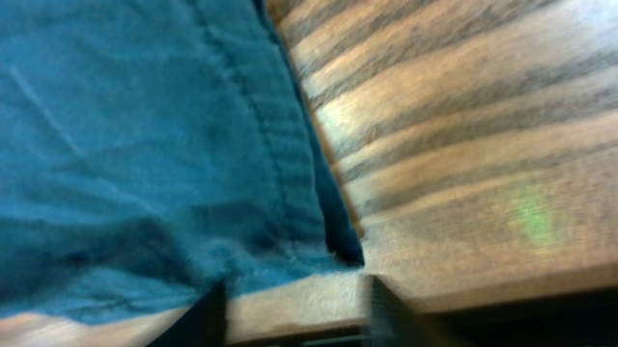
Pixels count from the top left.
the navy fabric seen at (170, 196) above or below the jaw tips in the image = Above.
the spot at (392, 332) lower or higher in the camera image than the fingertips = Lower.
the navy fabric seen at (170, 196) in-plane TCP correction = 4.2 cm left, then 2.4 cm up.
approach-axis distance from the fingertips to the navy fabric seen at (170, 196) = 1.4 cm.
